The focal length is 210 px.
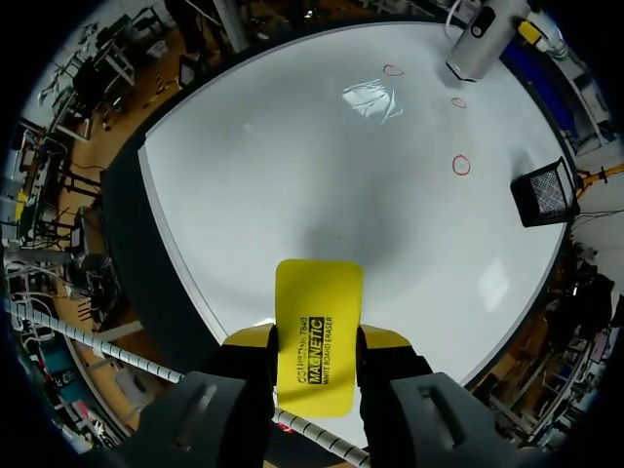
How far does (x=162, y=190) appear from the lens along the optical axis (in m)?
0.206

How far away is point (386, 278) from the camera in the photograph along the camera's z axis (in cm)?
19.4

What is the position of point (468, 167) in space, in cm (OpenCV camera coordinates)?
(19.4, -9.2, 20.0)

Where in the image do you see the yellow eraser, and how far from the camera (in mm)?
(317, 327), 99 mm

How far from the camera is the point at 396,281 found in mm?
193

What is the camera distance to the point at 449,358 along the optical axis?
0.606 feet

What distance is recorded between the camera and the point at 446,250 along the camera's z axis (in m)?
0.194

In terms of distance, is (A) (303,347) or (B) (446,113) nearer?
(A) (303,347)

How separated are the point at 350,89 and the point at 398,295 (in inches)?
9.94

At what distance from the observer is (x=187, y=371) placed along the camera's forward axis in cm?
19.0

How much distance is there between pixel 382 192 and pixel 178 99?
34.6 centimetres

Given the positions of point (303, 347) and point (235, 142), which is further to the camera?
point (235, 142)

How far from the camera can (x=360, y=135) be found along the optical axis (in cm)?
20.4

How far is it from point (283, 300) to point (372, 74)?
0.978ft

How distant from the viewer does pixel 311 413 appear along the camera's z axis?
0.091 metres

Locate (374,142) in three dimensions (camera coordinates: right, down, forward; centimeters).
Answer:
(6.4, -10.6, 20.3)

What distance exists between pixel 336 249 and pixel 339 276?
0.092 m

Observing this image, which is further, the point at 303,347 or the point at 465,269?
the point at 465,269
